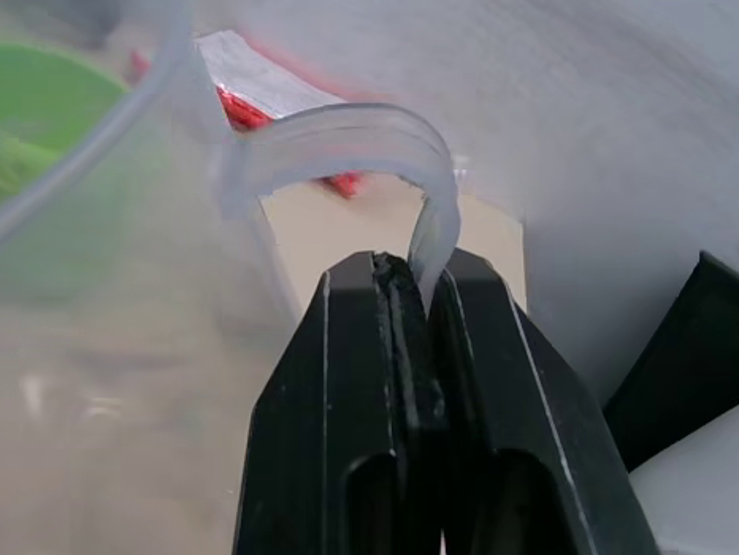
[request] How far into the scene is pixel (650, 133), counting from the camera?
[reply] 67.5 centimeters
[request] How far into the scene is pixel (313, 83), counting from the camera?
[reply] 70.4 centimeters
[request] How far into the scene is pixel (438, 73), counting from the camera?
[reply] 68.2 centimeters
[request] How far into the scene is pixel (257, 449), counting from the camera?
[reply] 6.2 centimeters
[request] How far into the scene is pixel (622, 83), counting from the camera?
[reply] 65.6 centimeters
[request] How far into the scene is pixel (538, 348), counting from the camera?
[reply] 6.6 centimeters
